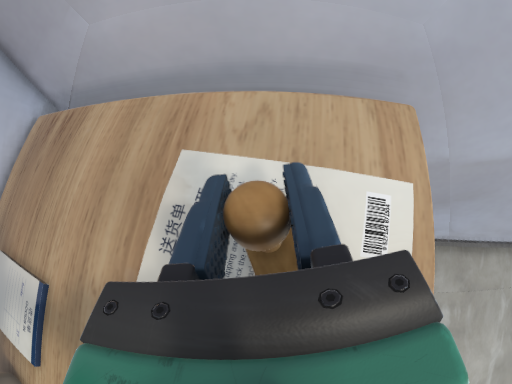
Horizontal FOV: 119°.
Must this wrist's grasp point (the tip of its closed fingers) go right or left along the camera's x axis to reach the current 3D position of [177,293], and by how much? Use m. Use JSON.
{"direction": "left", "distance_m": 0.018}

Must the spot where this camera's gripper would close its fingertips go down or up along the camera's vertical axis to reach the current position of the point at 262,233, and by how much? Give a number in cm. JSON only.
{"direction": "down", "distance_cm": 1.9}

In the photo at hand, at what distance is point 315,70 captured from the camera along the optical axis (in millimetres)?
255

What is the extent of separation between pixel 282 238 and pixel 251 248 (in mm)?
13

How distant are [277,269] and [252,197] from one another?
0.06 meters

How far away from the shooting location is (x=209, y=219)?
0.285ft

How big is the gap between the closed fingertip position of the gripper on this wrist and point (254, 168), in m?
0.09

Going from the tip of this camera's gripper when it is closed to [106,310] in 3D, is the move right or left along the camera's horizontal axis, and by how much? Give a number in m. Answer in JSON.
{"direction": "left", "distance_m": 0.036}

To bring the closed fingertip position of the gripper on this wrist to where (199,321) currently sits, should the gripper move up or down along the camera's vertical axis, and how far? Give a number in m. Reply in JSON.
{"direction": "down", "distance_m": 0.029}

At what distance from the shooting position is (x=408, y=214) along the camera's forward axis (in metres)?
0.17

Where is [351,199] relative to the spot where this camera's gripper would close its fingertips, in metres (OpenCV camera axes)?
(0.073, 0.009, 0.061)

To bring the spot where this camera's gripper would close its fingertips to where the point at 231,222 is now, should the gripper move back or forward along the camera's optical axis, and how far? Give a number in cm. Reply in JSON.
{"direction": "back", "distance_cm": 3.0}

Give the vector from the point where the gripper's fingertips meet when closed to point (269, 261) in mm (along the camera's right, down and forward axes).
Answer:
(7, 43, 15)

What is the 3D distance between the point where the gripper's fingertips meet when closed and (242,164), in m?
0.09

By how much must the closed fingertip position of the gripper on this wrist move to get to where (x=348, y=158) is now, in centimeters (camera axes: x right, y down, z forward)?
(7.7, -2.4, 7.6)

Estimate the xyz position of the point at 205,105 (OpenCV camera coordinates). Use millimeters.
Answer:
(-53, -91, 246)

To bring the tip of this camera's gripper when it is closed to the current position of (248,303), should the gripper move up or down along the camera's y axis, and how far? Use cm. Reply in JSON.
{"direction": "down", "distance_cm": 2.6}

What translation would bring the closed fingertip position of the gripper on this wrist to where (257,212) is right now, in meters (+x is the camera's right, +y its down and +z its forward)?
(0.000, 0.011, -0.033)

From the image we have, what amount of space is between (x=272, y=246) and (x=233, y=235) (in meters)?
0.02

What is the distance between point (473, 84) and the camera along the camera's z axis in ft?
0.64
